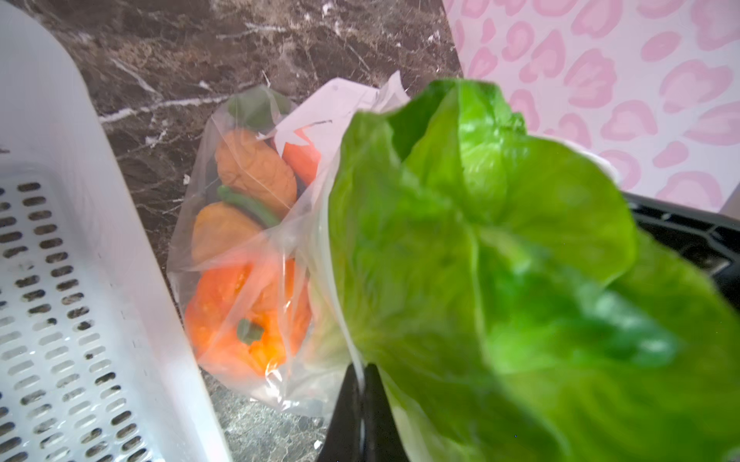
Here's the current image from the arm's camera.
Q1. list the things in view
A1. leafy greens, clear plastic bag, orange vegetables, white slotted basket, pink-spotted surface, dark marbled surface

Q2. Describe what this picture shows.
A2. A gripper is at a clear plastic bag of orange vegetables, with big green leaves beside it, a white slotted basket on the left and a pink-spotted surface at the top right.

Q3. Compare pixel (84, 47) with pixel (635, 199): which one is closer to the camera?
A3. pixel (635, 199)

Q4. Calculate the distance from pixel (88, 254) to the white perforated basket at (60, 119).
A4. 10.9 cm

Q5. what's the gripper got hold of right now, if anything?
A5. The dark gripper tips are at the edge of a clear plastic bag and seem to be pinching it.

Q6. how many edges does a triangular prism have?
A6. A triangular prism has nine edges.

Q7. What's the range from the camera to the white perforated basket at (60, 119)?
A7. 12.0 cm

